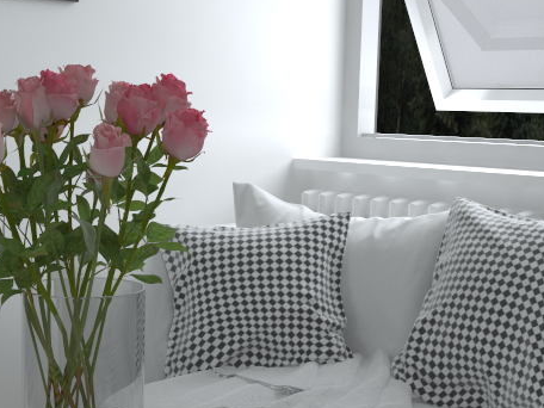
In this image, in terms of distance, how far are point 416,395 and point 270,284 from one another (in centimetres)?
41

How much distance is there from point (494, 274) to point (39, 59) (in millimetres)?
1165

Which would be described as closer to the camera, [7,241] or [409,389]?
[7,241]

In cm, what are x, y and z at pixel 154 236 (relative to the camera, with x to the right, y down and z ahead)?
(-15, 4, 133)

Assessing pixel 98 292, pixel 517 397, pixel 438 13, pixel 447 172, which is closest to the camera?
pixel 98 292

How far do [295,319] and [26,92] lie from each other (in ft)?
3.92

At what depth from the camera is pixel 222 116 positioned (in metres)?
2.93

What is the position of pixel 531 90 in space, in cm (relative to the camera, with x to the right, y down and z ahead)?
(79, -34, 324)

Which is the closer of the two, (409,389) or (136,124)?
(136,124)

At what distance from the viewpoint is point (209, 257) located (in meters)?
2.38

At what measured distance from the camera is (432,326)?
222 cm

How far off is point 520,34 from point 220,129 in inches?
37.5

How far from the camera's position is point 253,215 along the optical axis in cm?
255

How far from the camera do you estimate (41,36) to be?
98.9 inches

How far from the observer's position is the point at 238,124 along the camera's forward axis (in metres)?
2.97

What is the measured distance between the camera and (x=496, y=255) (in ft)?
7.15

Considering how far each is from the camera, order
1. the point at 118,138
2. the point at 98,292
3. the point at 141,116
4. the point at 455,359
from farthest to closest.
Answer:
the point at 455,359 → the point at 98,292 → the point at 141,116 → the point at 118,138

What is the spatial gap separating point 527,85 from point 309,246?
1176mm

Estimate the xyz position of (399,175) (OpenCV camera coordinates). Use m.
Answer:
(0.34, -0.07, 2.86)

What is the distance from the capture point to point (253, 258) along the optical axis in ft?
7.79

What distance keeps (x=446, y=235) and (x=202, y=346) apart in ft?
1.99

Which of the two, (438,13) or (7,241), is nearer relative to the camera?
(7,241)

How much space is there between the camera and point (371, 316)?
7.92 feet
